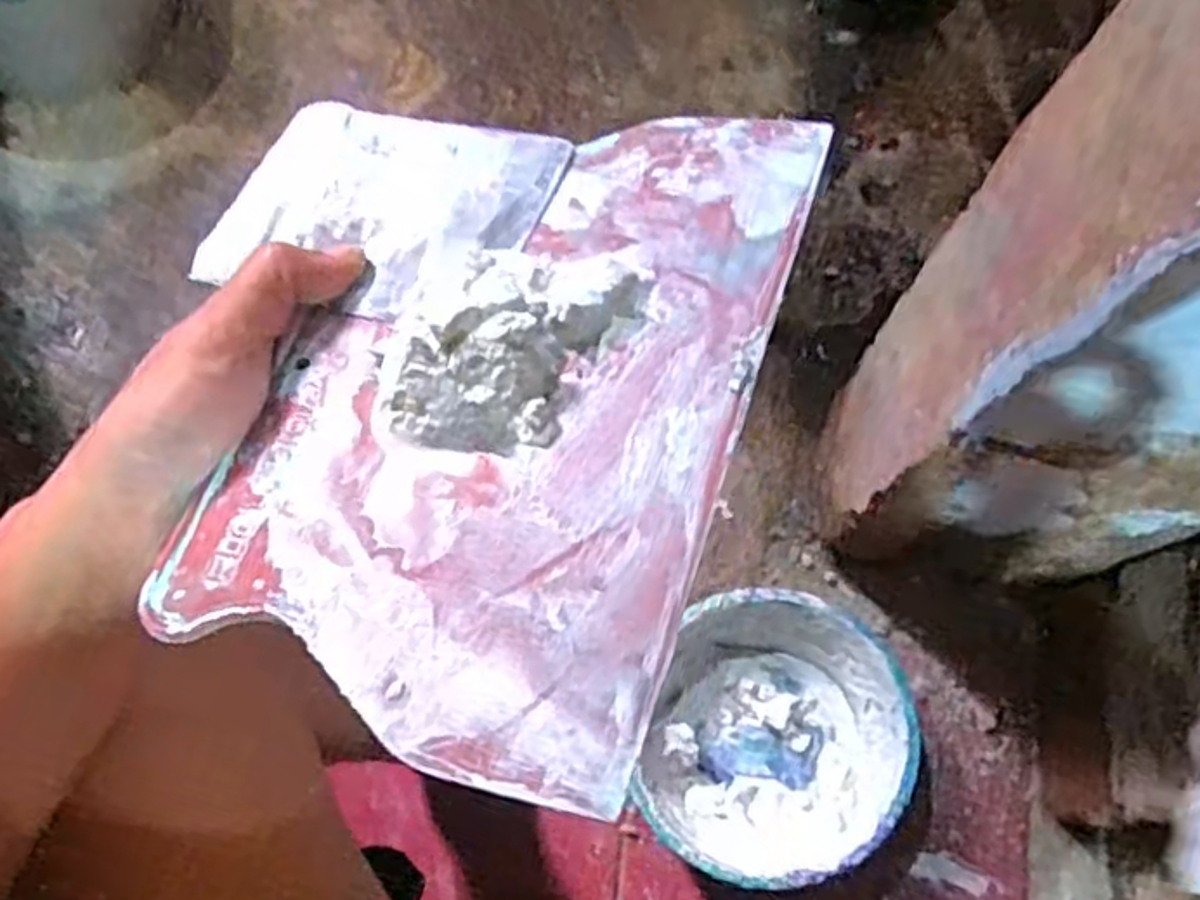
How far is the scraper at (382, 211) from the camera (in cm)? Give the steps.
Edge pixels: (190, 278), (573, 149)
Real size ≈ 12.7 cm
Size in pixels = √((573 - 190)² + (278 - 149)²) = 404 px
Focal length ≈ 1050 px
Distance = focal length · real size / size in pixels = 1050 · 12.7 / 404 = 33.0 cm
